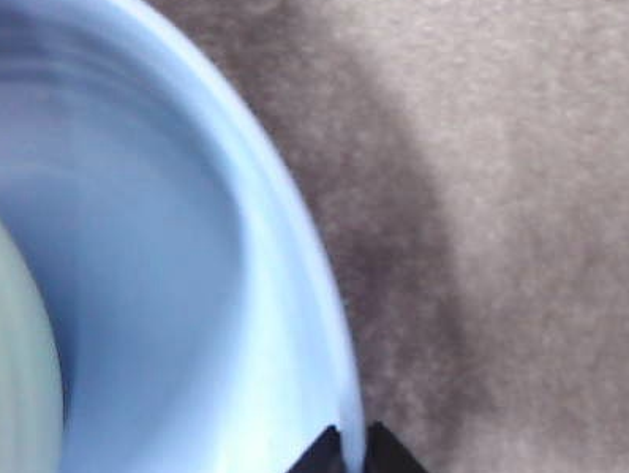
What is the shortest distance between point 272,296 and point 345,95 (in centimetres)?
4.3

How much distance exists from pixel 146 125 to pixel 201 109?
0.018 meters

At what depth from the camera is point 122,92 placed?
0.149 meters

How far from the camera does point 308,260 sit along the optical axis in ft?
0.383

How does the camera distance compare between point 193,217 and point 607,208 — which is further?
point 193,217

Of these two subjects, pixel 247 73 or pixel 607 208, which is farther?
pixel 247 73

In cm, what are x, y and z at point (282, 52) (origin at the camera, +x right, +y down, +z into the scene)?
(-0.7, -3.8, 15.1)

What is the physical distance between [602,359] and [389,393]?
40mm

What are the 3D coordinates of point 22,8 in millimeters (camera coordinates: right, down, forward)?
(-57, -45, 147)

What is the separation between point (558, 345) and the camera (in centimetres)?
12.5

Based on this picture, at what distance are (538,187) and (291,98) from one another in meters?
0.054

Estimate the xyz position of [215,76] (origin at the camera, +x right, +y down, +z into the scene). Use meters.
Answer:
(-0.018, -0.029, 0.131)

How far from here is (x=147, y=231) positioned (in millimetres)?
154

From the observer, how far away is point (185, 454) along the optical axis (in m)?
0.147

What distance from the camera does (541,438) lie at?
0.126 m

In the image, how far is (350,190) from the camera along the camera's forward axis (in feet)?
0.470

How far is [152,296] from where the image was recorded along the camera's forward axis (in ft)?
0.503

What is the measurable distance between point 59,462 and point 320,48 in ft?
0.323

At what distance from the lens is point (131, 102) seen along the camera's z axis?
0.490ft

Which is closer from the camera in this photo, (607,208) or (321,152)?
(607,208)

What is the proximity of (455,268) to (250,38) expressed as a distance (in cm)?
6.6
